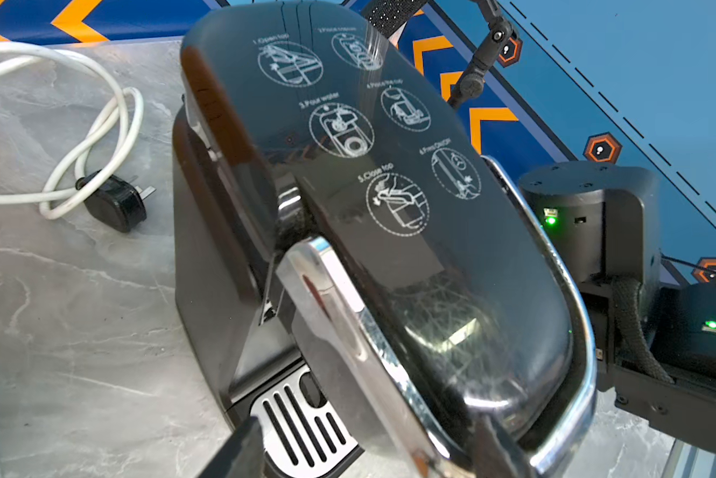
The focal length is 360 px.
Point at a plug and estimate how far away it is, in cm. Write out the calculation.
Location: (113, 204)
Opposite edges: (110, 225), (124, 180)
Size in the image = √((124 − 110)² + (225 − 180)²) = 47 px
Real size ≈ 3.8 cm
Depth = focal length × real size / size in the image = 360 × 3.8 / 47 = 29.1 cm
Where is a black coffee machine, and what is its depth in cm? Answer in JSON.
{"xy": [397, 285], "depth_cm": 10.9}
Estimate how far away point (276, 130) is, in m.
0.125
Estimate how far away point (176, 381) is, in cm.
27.5
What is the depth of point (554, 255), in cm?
13.7
